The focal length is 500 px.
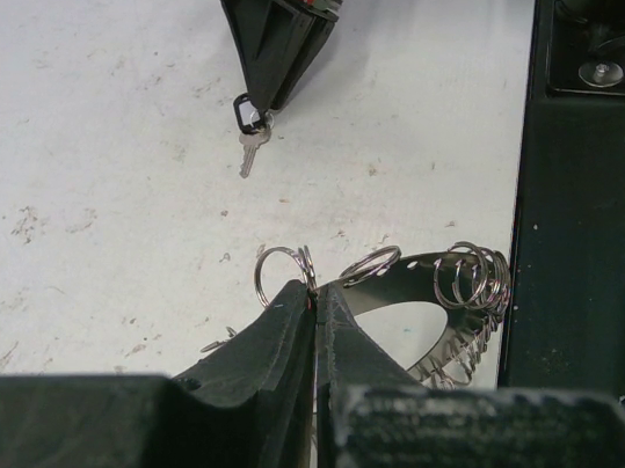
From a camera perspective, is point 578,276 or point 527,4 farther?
point 527,4

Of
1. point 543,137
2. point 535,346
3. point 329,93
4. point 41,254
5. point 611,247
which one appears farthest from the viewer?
point 329,93

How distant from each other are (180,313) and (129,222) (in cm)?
9.2

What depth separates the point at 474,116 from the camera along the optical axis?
0.365 metres

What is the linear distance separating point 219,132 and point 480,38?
230 millimetres

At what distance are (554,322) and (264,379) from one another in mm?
241

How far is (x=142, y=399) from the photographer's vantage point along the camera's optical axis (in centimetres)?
3.4

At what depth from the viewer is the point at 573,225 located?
301 millimetres

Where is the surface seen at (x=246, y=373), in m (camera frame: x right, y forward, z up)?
(-0.010, 0.080, -0.022)

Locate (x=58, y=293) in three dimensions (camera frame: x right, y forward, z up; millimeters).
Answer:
(-173, 348, -41)

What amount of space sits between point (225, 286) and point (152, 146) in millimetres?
156

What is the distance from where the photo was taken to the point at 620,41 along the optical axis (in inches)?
14.16

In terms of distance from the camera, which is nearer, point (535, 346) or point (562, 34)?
point (535, 346)

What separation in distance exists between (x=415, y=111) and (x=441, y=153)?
46 mm

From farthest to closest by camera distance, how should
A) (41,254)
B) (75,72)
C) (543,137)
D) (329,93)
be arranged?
(75,72)
(329,93)
(41,254)
(543,137)

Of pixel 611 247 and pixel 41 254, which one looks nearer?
pixel 611 247

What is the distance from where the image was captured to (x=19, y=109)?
47.6cm

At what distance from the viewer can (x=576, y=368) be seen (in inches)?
10.06

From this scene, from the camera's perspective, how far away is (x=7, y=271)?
367 millimetres

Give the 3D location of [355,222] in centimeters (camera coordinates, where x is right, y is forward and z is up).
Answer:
(2.9, 33.3, 0.7)

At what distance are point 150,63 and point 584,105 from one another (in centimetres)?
37.8

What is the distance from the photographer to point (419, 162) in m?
0.351

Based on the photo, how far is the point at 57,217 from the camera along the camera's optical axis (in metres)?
0.388
